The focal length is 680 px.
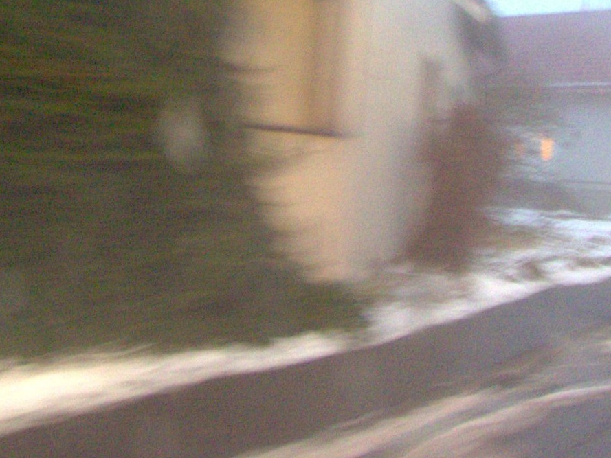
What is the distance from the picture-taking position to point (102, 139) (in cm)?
456

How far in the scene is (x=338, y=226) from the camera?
6.20 meters

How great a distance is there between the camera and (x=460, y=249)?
861cm

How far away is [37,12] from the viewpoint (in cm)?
423

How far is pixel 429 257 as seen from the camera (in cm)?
841

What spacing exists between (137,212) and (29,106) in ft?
3.28

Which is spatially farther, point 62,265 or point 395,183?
point 395,183

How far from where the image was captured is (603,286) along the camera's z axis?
9.84 meters

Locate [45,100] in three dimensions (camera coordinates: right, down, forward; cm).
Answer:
(-171, -81, 429)

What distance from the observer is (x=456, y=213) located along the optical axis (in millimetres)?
8756

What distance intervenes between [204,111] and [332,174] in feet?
4.40

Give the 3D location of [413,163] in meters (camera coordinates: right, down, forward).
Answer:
(1.37, -0.82, 8.96)

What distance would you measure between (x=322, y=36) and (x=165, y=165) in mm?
2202

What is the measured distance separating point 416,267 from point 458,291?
79 centimetres

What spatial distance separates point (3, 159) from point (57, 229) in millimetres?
588

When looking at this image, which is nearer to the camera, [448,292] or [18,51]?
[18,51]

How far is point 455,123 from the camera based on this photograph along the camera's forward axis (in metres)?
8.86

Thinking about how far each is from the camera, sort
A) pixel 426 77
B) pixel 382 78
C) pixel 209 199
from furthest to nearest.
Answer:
pixel 426 77 → pixel 382 78 → pixel 209 199

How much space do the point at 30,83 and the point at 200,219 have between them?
162 cm

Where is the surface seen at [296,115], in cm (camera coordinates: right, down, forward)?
(-9, -100, 621)

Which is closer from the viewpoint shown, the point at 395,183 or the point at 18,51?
the point at 18,51

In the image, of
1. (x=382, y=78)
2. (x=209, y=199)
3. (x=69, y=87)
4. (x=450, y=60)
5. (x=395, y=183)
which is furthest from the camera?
(x=450, y=60)

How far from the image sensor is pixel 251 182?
18.8 feet
